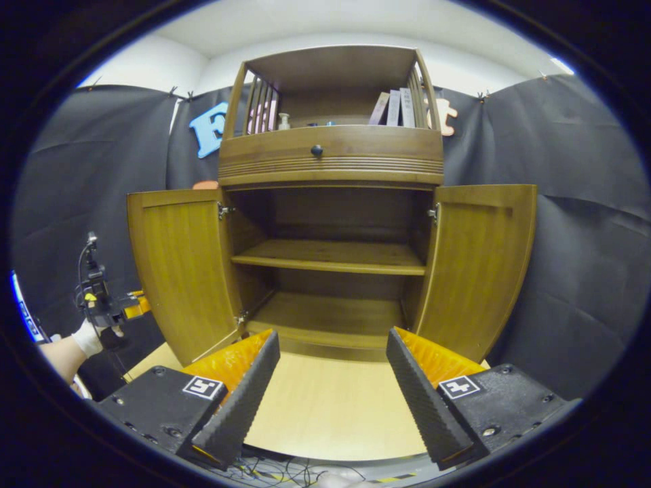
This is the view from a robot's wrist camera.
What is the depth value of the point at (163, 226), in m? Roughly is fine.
0.38 m

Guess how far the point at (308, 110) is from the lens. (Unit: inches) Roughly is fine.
31 in

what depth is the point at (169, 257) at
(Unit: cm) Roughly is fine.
40 cm

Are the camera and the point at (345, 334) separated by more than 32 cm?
yes

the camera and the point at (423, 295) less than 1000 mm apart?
yes

